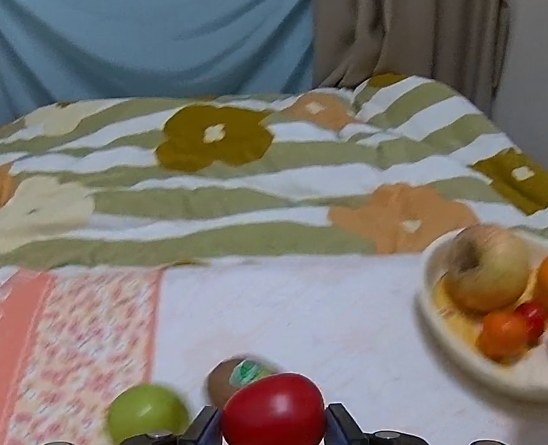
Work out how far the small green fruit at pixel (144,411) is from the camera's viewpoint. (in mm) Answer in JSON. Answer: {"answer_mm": 236}
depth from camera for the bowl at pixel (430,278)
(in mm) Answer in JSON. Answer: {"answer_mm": 370}
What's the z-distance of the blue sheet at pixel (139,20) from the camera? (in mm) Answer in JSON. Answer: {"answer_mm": 1366}
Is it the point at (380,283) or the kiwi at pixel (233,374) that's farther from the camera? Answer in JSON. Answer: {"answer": "point at (380,283)"}
